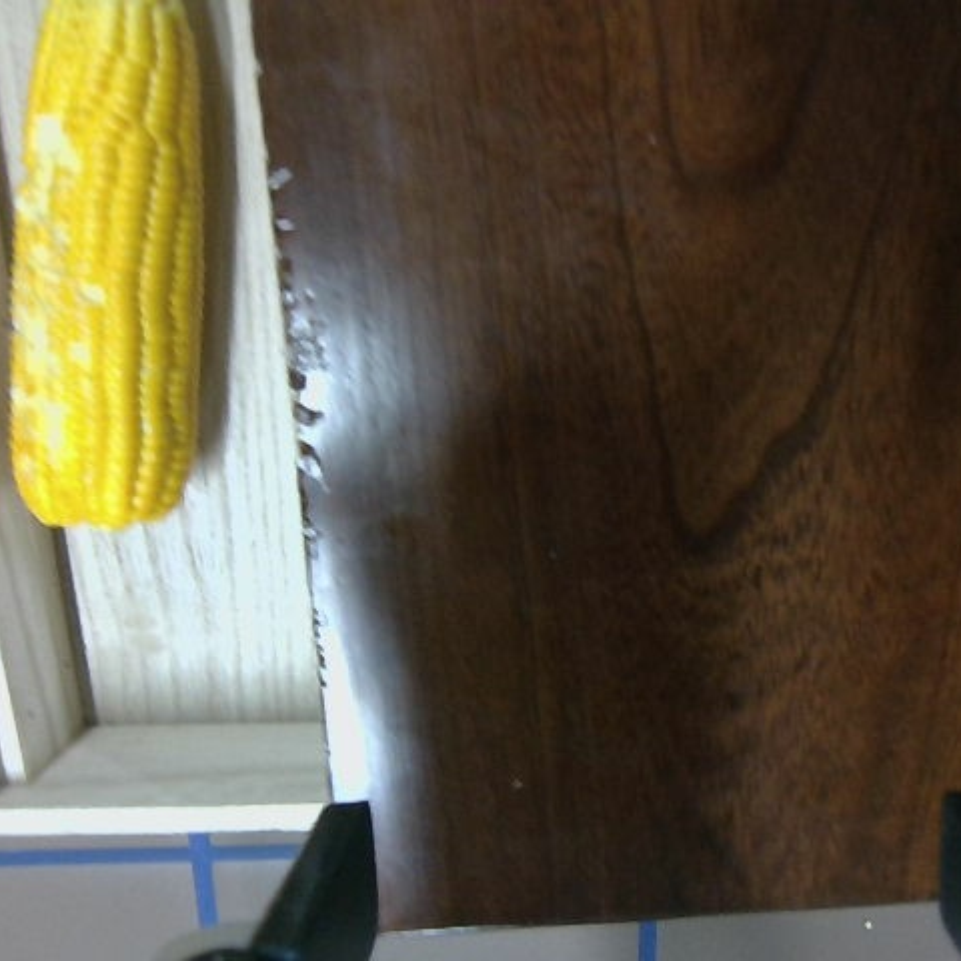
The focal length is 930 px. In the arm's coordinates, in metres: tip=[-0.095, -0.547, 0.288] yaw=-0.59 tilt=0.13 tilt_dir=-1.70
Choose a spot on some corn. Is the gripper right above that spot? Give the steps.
Corn: pixel (107, 235)
Spot straight below the gripper: (607, 627)
Offset right in the image ≈ -0.133 m
Offset up in the image ≈ 0.105 m
Image right, in the arm's axes = (cos(yaw), sin(yaw)) = (cos(-0.59), sin(-0.59)) = (0.831, -0.556)
Image up, in the arm's axes = (-sin(yaw), cos(yaw)) = (0.556, 0.831)
Move = offset right × image right + offset up × image up = -0.133 × (0.831, -0.556) + 0.105 × (0.556, 0.831) = (-0.052, 0.161) m
New position = tip + move = (-0.095, -0.547) + (-0.052, 0.161) = (-0.147, -0.386) m
Length of the move = √((-0.052)² + 0.161²) = 0.169 m
Lined up (within 0.02 m)? 0.169 ≥ 0.02, so no
